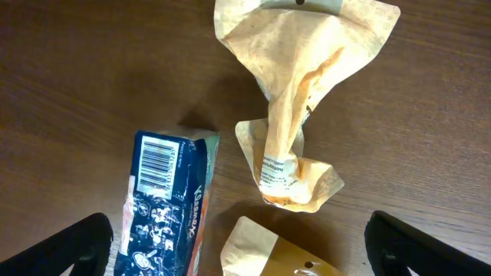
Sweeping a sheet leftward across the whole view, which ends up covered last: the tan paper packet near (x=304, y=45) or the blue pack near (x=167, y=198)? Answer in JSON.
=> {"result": "the blue pack"}
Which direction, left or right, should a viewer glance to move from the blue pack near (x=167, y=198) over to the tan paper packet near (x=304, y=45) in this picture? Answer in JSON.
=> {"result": "right"}
